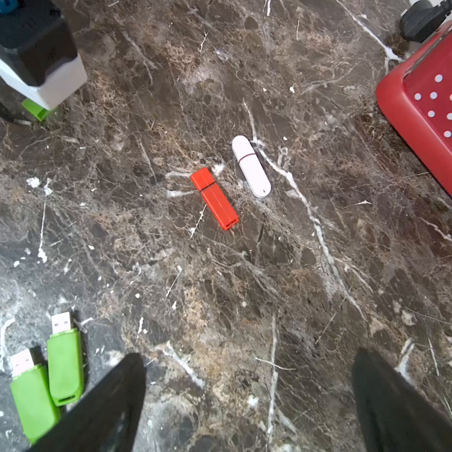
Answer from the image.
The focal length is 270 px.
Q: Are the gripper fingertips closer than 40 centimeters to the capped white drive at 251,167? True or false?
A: true
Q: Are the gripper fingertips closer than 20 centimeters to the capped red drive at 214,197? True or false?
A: true
